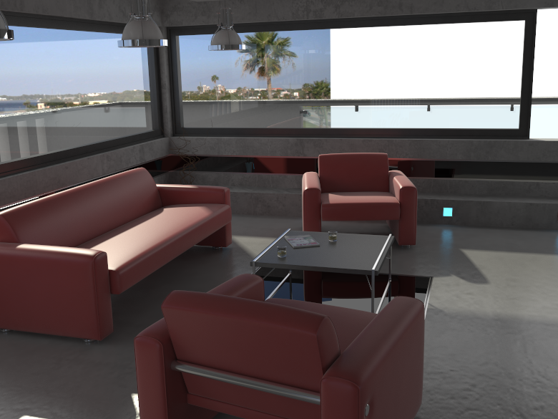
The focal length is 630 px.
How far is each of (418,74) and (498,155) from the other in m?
1.39

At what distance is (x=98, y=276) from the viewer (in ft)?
14.4

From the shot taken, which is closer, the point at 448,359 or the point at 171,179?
the point at 448,359

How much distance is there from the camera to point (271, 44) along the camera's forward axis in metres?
8.35

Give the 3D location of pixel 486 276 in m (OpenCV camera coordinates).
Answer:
(1.87, 0.61, 5.75)

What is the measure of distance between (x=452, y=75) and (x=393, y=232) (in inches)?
87.4

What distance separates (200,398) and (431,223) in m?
5.07

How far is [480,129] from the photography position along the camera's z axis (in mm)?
7773

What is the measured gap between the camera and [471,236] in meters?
7.09

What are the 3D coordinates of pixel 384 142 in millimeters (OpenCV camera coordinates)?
(1329, -848, 8010)

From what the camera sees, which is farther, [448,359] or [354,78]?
[354,78]

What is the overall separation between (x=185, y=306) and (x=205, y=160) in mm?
6035

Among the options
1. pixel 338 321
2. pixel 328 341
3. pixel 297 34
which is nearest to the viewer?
pixel 328 341

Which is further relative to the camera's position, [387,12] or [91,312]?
[387,12]

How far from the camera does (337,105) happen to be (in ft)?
27.1

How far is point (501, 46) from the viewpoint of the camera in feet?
24.8

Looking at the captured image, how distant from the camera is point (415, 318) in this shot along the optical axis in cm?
325

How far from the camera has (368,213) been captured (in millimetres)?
6495

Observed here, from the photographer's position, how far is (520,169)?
25.0 feet

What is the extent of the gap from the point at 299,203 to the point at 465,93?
96.4 inches

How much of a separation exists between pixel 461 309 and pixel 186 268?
2.62 meters

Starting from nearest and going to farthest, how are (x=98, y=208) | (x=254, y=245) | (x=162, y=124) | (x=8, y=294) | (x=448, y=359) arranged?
1. (x=448, y=359)
2. (x=8, y=294)
3. (x=98, y=208)
4. (x=254, y=245)
5. (x=162, y=124)

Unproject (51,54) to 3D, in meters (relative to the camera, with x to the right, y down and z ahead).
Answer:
(-2.36, -1.62, 6.56)
